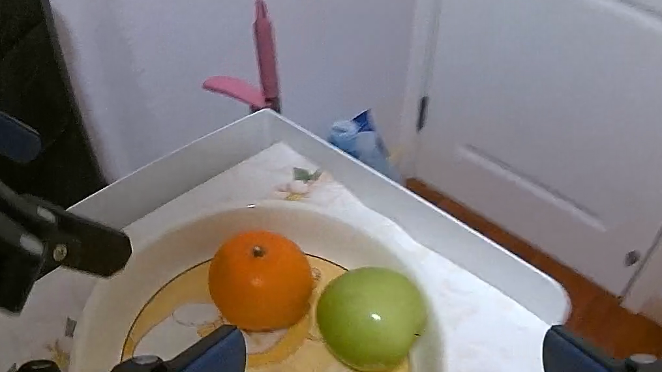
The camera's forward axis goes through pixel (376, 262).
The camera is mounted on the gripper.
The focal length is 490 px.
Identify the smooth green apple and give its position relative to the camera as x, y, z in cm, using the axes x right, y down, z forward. (-0.9, 4.6, 22.8)
